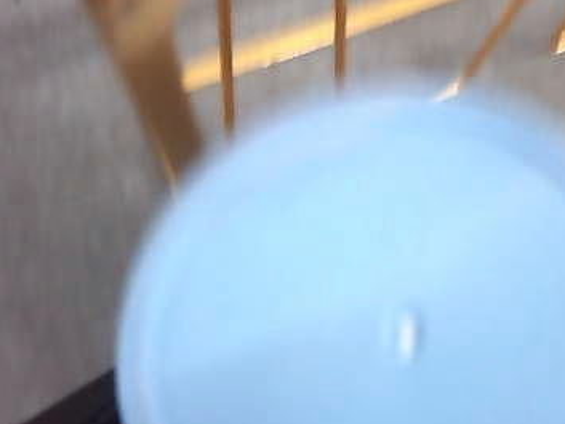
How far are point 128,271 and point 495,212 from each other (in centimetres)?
16.2

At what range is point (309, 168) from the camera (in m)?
0.081

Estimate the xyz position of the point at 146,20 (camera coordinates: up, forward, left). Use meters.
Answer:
(0.023, 0.089, 0.016)

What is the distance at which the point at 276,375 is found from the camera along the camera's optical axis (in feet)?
0.246

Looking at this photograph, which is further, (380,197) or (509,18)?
(509,18)

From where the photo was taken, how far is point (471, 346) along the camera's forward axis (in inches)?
2.91

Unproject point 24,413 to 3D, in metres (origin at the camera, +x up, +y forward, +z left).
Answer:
(-0.055, 0.214, 0.069)

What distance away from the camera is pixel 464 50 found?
0.245 meters

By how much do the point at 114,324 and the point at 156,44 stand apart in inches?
5.51

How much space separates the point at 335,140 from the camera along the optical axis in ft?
0.267

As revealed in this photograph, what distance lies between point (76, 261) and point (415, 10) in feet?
0.452

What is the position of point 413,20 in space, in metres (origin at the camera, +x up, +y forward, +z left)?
(0.067, 0.248, -0.045)

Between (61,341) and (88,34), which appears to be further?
(88,34)

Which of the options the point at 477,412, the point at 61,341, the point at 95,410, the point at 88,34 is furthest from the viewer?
the point at 88,34

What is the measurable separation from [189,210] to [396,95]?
26mm

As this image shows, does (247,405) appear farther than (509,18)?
No

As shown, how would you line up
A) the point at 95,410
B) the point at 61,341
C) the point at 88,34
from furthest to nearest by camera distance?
the point at 88,34 → the point at 61,341 → the point at 95,410

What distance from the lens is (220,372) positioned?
75mm

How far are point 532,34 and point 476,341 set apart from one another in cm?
20.1

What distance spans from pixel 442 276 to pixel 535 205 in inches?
0.53

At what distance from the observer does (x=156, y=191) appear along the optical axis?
23.1 centimetres

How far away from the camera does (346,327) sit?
0.249ft

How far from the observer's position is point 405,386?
73 mm
